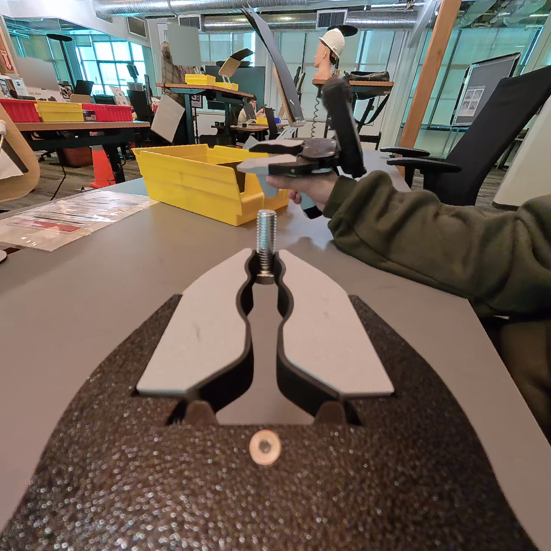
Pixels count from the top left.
Query: Given the spot at (x=222, y=548) and the spot at (x=369, y=373), return the one closer to the camera.
Result: spot at (x=222, y=548)
Query: How far away from the viewer does the spot at (x=172, y=224) sit? (in m)
Result: 0.457
Query: Distance of the spot at (x=542, y=237) from the lens? (in m)
Result: 0.288
Query: For this image, determine the depth of the spot at (x=52, y=324). (in m)
Result: 0.233
Query: checking depth order, the spot at (x=493, y=7) or the spot at (x=221, y=383) nearer the camera?
Result: spot at (x=221, y=383)
